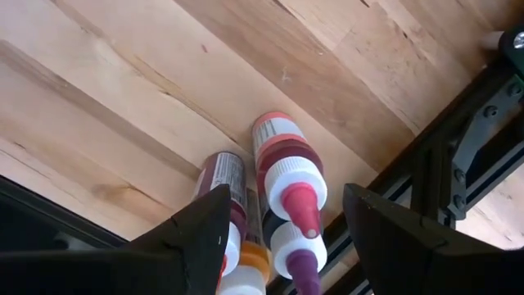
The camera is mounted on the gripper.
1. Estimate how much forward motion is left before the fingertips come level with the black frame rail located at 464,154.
It's 7.5 centimetres.
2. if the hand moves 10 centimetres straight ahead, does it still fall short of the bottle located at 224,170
no
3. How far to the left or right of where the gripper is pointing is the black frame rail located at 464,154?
12.7 centimetres to the right, more or less.
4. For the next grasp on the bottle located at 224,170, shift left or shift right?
Should be left.
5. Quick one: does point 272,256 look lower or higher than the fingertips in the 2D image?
In the 2D image, point 272,256 appears lower than the fingertips.
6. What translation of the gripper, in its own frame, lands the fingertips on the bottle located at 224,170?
Move the gripper 3.9 centimetres to the left, 2.0 centimetres down and 6.4 centimetres forward.
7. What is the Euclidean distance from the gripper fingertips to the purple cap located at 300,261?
It's 3.8 centimetres.
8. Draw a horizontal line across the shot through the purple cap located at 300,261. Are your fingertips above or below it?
In the shot, the fingertips are above the purple cap located at 300,261.
